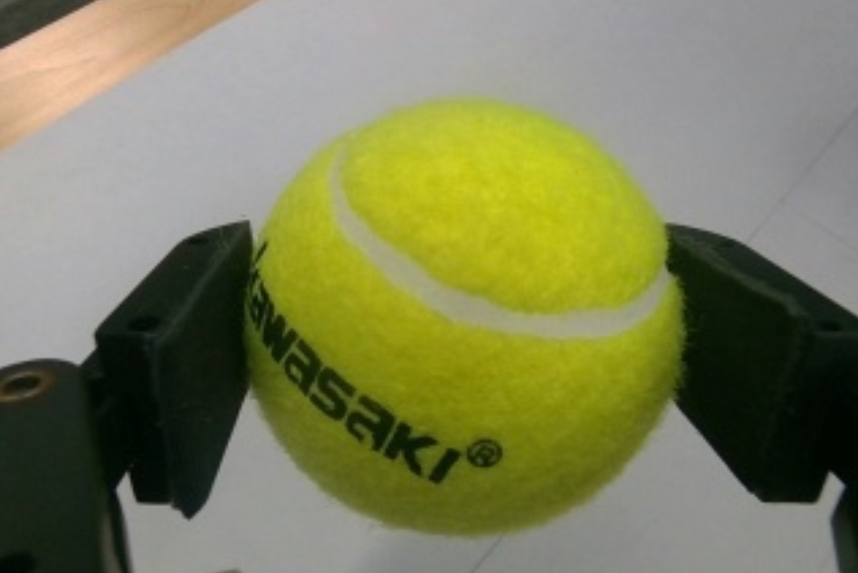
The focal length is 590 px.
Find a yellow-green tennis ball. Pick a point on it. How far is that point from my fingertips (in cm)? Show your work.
Where the fingertips would meet: pixel (441, 289), depth ≈ 10.8 cm
Yellow-green tennis ball: pixel (460, 405), depth ≈ 7.9 cm
Forward = object depth - fingertip depth = 7.9 - 10.8 = -2.9 cm
Right of the fingertips ≈ 0.1 cm
Down from the fingertips ≈ 1.7 cm
Straight-line distance = √(forward² + right² + down²) = √((-2.9)² + 0.1² + 1.7²) = 3.4 cm
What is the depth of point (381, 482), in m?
0.085
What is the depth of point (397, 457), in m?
0.082
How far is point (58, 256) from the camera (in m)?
0.265
